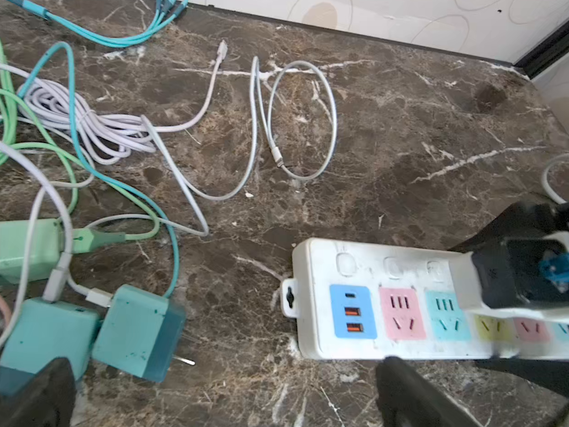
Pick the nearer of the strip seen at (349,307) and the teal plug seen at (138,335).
The teal plug is closer to the camera.
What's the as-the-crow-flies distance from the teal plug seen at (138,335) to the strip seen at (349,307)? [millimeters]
It comes to 143 mm.
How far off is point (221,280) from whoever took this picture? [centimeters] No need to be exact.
23 cm from the camera.
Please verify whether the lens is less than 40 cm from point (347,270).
Yes.
